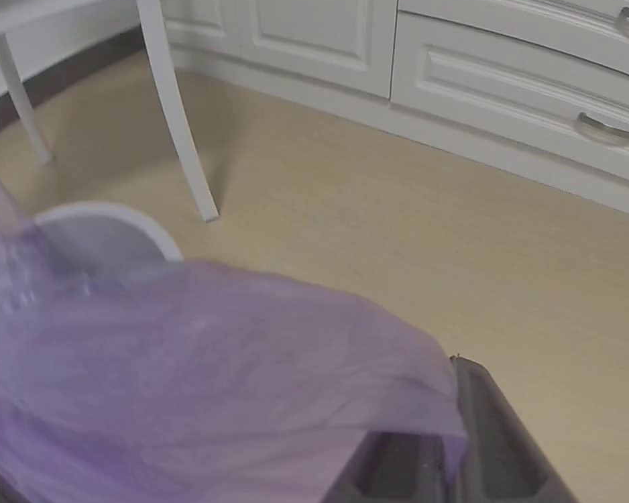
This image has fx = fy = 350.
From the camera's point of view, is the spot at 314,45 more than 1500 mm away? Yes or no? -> No.
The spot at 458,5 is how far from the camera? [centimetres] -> 41.2 cm.
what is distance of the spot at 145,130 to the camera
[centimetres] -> 77.9 cm.
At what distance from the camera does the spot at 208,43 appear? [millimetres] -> 821 mm.
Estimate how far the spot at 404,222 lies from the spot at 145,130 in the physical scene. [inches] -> 24.7 in.
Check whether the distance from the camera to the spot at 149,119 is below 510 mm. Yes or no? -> No.
